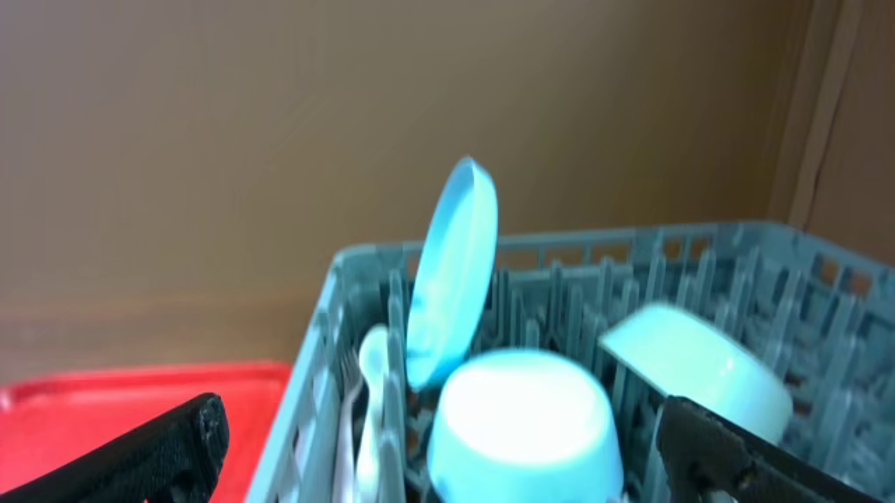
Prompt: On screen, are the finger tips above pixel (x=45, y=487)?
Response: Yes.

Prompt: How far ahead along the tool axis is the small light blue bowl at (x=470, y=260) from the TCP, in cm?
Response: The approach-axis offset between the TCP and the small light blue bowl at (x=470, y=260) is 19.2 cm.

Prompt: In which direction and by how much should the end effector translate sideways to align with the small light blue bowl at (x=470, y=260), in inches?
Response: To line the gripper up with the small light blue bowl at (x=470, y=260), it needs to move 0.6 in to the right.

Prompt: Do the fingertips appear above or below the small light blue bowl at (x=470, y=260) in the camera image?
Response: The fingertips appear below the small light blue bowl at (x=470, y=260) in the camera image.

